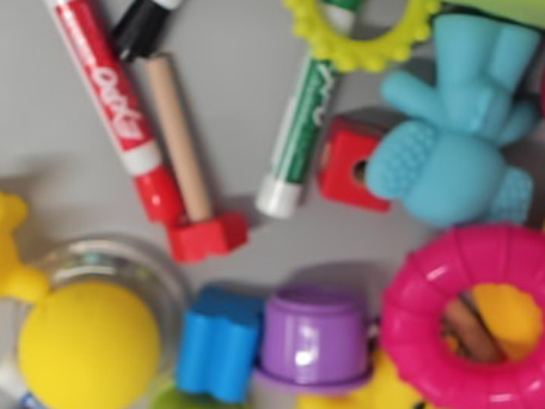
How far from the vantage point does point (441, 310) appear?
331mm

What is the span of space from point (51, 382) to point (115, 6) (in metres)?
0.16

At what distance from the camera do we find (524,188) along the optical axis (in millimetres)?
337

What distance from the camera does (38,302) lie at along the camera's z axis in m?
0.35

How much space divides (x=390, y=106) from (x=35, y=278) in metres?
0.18

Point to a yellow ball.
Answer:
[90,348]

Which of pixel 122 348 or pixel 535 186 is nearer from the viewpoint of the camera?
pixel 122 348

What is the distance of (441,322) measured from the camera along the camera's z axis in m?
0.37

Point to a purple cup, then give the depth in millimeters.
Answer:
(315, 336), 341 millimeters

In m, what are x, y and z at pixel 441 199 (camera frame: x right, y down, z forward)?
(0.071, -0.002, 0.326)

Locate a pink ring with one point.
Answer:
[495,321]

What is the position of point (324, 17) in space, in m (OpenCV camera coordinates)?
(0.022, -0.077, 0.328)

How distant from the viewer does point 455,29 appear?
0.32m

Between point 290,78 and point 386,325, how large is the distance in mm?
118

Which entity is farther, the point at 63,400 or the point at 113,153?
the point at 113,153

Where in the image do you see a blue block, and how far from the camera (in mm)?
[220,344], 357 mm

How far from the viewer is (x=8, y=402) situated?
40.1 cm

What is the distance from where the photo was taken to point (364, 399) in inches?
14.48

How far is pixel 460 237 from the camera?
0.32 m

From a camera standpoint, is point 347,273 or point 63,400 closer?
point 63,400
